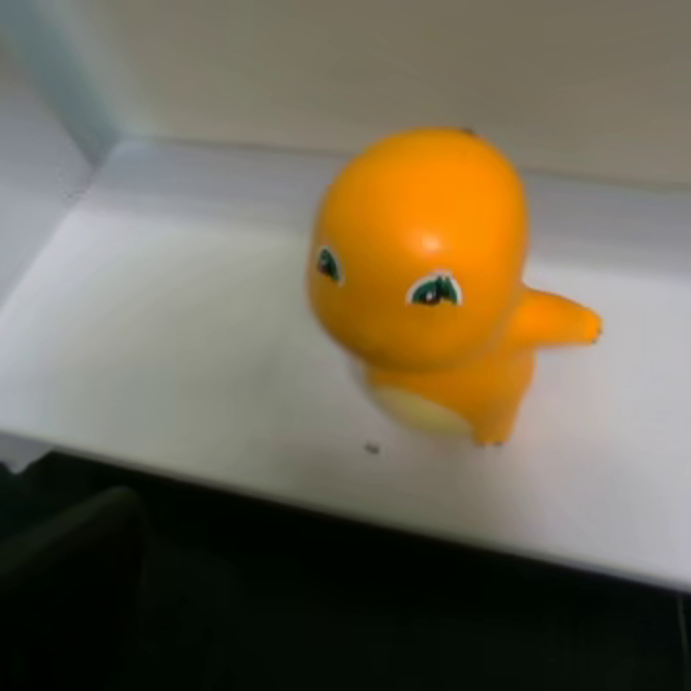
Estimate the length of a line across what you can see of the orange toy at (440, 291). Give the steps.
Physical span ≈ 5.8 cm
Edge pixels: (353, 355), (526, 230)
Apparent span = √((526 - 353)² + (355 - 230)²) = 213 px
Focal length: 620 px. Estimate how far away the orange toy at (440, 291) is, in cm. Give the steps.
Depth = focal length · physical span / apparent span = 620 · 5.8 / 213 = 16.9 cm
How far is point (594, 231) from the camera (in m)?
0.302
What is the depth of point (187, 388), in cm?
28.4
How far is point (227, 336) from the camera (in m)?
0.296
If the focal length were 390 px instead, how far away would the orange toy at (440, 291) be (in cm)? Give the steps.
Depth = focal length · physical span / apparent span = 390 · 5.8 / 213 = 10.6 cm
